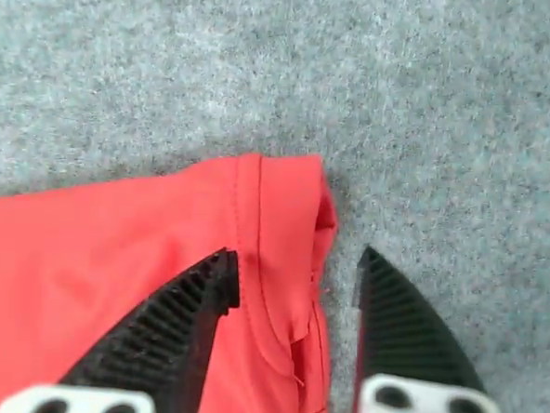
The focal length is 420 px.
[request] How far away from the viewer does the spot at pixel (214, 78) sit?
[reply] 15.0 cm
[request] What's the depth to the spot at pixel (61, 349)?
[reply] 15.2 cm
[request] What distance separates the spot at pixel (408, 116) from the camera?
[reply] 15.1 cm
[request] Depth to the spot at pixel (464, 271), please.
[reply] 15.9 cm
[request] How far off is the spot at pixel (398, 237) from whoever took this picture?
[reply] 15.8 cm
